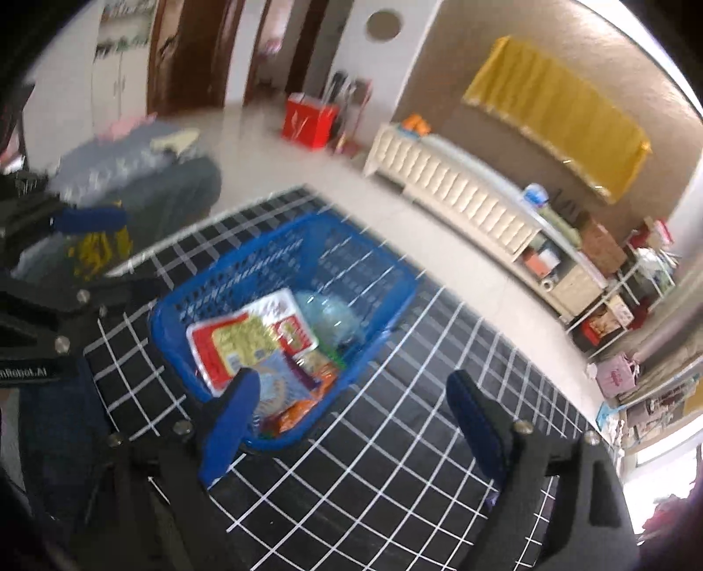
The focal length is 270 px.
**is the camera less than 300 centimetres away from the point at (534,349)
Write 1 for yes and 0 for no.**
1

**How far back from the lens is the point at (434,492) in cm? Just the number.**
27.8

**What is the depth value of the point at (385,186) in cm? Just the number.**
168.6

